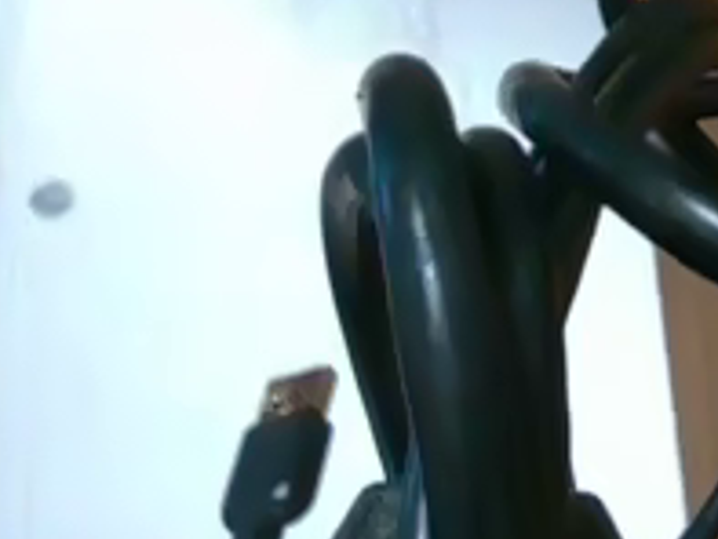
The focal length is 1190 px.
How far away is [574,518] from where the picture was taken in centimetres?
8.8

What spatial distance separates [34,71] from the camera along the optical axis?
603 millimetres

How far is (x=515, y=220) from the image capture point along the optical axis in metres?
0.092

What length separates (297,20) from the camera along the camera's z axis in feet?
2.148

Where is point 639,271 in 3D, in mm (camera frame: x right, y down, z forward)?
(162, 1, 673)

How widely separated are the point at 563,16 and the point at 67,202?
31.5cm

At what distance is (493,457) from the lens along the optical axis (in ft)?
0.273

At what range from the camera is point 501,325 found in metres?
0.085

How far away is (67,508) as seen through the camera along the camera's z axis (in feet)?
1.805

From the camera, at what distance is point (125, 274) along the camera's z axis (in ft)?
1.929

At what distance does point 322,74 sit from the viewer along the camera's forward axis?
25.56 inches

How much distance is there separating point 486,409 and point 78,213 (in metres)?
0.527

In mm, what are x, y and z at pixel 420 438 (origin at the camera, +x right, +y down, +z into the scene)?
(5, 12, 85)

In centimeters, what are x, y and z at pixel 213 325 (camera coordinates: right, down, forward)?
(-6.8, 2.6, 59.2)
